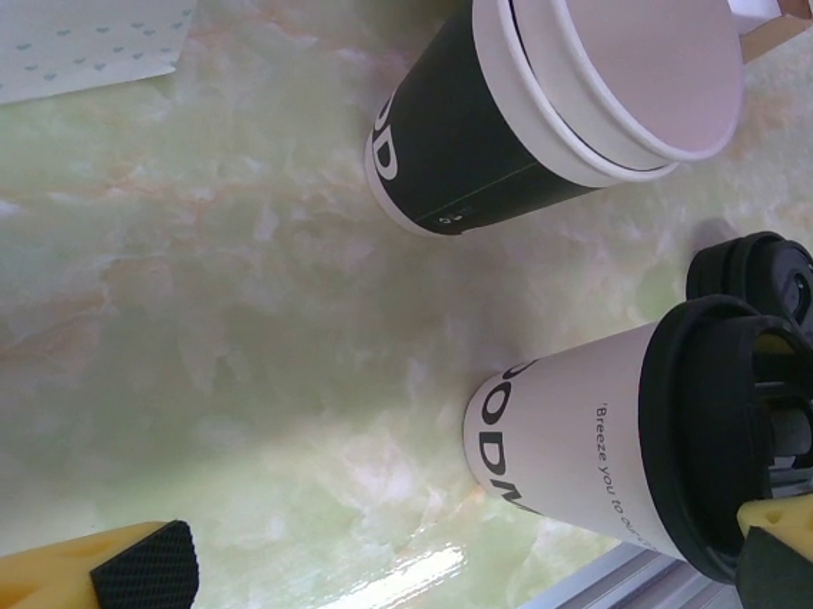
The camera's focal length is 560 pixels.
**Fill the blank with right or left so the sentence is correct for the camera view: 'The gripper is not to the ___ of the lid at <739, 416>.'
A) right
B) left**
A

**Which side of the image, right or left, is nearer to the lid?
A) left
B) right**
B

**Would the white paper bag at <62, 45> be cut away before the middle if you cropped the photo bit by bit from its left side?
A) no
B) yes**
B

